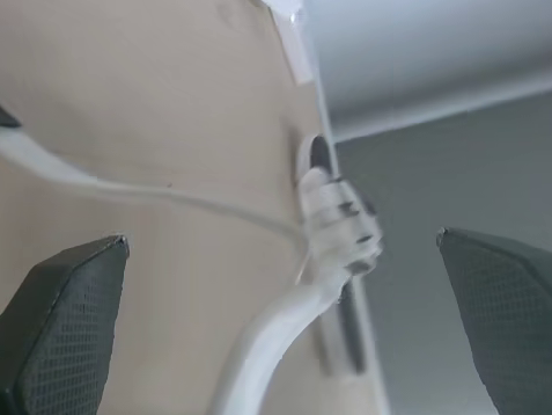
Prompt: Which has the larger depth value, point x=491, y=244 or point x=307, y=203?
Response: Point x=307, y=203.

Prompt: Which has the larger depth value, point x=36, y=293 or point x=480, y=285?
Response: Point x=480, y=285.

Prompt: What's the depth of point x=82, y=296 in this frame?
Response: 7.4 cm.

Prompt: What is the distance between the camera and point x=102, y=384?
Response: 8.2 cm.

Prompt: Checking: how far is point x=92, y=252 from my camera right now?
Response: 8.3 cm.

